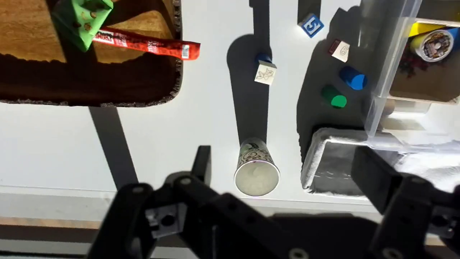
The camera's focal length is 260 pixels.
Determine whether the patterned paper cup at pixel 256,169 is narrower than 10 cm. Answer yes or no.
yes
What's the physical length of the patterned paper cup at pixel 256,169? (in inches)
I'd guess 4.7 in.
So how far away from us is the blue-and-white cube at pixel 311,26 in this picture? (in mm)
It's roughly 457 mm from the lens.
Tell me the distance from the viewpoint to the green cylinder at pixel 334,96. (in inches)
That's 19.1 in.
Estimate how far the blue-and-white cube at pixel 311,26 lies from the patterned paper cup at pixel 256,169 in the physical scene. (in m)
About 0.278 m.
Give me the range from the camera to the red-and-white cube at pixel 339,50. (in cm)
The depth is 47.5 cm.
